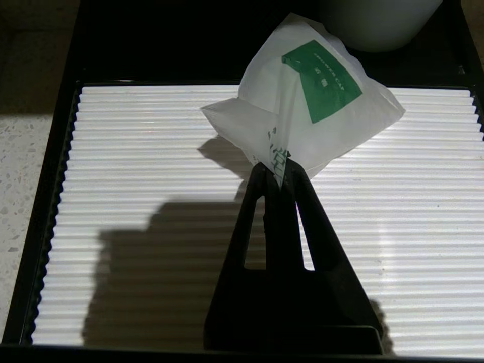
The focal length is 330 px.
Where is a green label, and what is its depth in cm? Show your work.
Pixel: (331, 88)
Edges: (305, 44), (338, 110)
Span in pixels = sqrt((338 - 305)^2 + (110 - 44)^2) = 74 px
Physical span: about 3.0 cm
Depth = focal length * physical span / span in pixels = 330 * 3.0 / 74 = 13.4 cm
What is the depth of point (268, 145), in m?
0.122
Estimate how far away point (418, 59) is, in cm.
18.0
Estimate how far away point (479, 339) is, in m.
0.126
